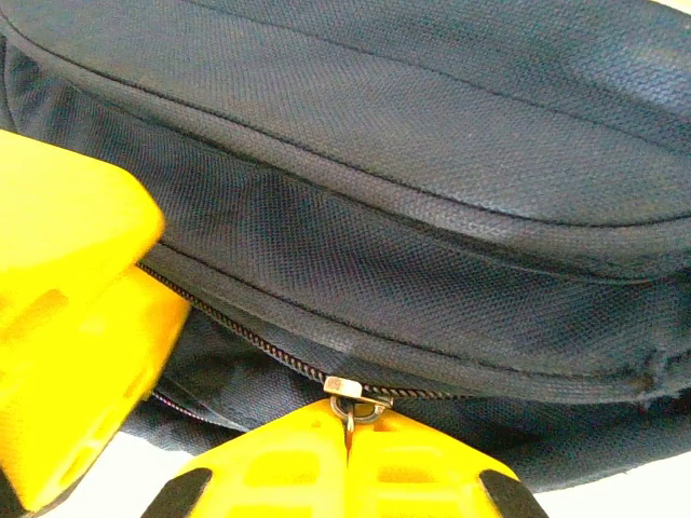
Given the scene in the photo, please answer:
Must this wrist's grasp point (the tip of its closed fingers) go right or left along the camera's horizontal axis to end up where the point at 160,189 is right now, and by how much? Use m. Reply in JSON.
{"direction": "left", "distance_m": 0.045}

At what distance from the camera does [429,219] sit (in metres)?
0.08

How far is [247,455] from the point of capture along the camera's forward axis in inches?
2.68

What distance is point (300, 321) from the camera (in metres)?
0.09

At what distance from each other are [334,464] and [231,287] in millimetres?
47

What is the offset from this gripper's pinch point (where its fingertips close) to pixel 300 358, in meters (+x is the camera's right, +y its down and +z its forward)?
(-0.010, -0.015, 0.001)

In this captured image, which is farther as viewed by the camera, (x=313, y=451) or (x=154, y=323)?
(x=154, y=323)

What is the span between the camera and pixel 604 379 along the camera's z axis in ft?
0.27

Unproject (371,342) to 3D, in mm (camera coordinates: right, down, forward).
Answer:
(5, 16, 86)

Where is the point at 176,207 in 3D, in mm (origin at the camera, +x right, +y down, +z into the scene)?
(-40, -13, 102)

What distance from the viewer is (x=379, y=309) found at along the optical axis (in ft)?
0.29

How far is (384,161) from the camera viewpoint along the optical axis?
0.263 ft

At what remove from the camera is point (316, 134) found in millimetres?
84

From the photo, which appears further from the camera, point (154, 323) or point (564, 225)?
point (154, 323)

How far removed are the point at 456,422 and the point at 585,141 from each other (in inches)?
2.59

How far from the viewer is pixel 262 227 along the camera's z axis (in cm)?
9.5

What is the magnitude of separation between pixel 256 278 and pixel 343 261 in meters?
0.02

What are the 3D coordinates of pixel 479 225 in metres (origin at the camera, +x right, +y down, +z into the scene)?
(0.024, -0.007, 0.076)

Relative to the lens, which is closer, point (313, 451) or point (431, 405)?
point (313, 451)

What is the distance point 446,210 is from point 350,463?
0.150 ft

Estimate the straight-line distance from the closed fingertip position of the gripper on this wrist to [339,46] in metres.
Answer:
0.09

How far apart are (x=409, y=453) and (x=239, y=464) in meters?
0.03

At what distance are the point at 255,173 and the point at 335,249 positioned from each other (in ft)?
0.08

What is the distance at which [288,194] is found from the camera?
0.09 m
